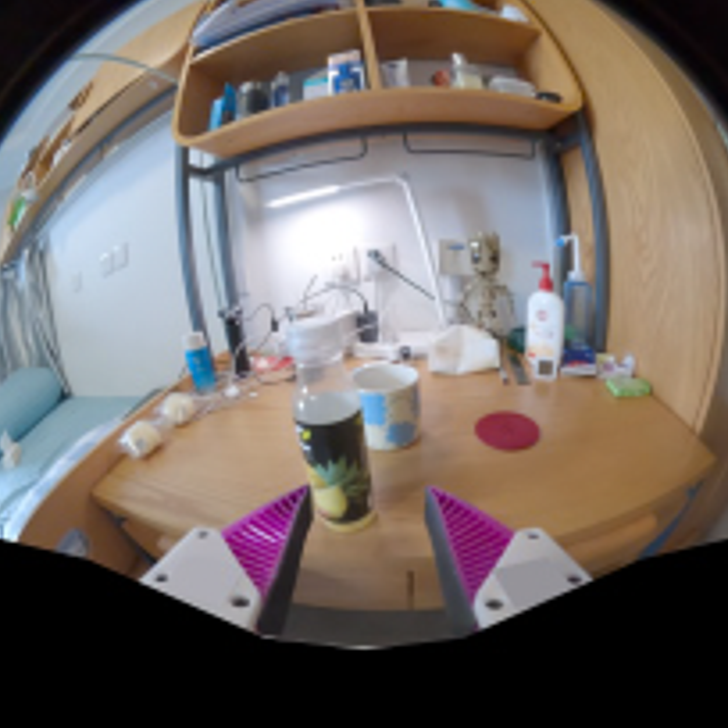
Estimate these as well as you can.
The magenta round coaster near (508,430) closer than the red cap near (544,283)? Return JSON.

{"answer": true}

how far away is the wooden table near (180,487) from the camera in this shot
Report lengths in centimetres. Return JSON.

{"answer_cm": 31.2}

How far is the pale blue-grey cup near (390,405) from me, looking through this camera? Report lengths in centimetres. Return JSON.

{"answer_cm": 33.0}

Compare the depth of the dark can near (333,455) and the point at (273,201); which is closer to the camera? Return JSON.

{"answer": "dark can near (333,455)"}

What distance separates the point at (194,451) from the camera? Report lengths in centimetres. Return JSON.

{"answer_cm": 38.9}

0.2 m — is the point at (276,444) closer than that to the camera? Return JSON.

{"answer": false}

